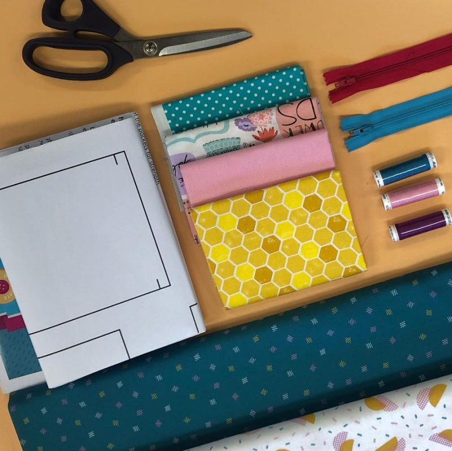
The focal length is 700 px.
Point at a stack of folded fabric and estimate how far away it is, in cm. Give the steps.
Position in the image: (266, 201)
Opposite edges: (208, 97), (307, 286)
Span in pixels = √((307 − 208)² + (286 − 97)²) = 213 px
Actual span ≈ 18.1 cm
Depth = focal length × actual span ÷ span in pixels = 700 × 18.1 ÷ 213 = 59.5 cm
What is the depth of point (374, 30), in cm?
59.8
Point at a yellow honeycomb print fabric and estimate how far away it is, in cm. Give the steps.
Position in the image: (280, 238)
Opposite edges: (207, 255), (353, 223)
Span in pixels = √((353 − 207)² + (255 − 223)²) = 149 px
Actual span ≈ 12.8 cm
Depth = focal length × actual span ÷ span in pixels = 700 × 12.8 ÷ 149 = 60.1 cm
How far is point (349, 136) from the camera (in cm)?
61.2
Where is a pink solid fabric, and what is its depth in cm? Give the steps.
Position in the image: (258, 167)
Opposite edges: (185, 186), (331, 149)
Span in pixels = √((331 − 185)² + (186 − 149)²) = 151 px
Actual span ≈ 12.8 cm
Depth = focal length × actual span ÷ span in pixels = 700 × 12.8 ÷ 151 = 59.3 cm
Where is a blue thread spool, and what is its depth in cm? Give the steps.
Position in the image: (405, 169)
Opposite edges: (375, 180), (435, 158)
Span in pixels = √((435 − 375)² + (180 − 158)²) = 64 px
Actual span ≈ 5.5 cm
Depth = focal length × actual span ÷ span in pixels = 700 × 5.5 ÷ 64 = 60.2 cm
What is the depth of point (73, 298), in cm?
60.9
